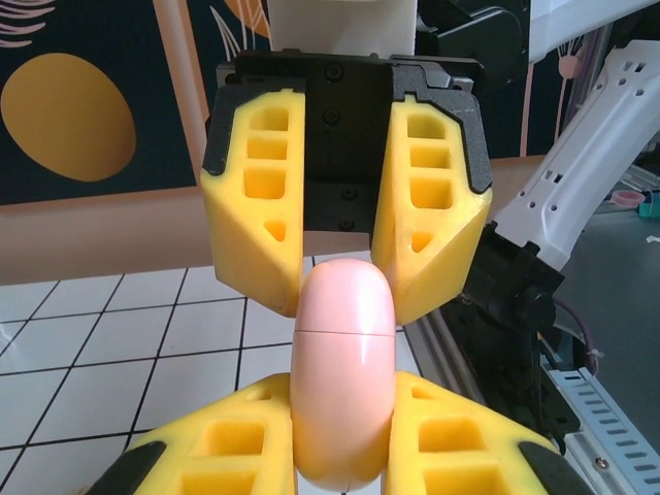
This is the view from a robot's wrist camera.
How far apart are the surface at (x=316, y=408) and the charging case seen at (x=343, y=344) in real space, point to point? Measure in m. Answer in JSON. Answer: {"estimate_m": 0.012}
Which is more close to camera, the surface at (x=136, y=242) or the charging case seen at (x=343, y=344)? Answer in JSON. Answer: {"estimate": "charging case seen at (x=343, y=344)"}
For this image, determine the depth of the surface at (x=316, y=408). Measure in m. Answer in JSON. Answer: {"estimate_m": 0.070}
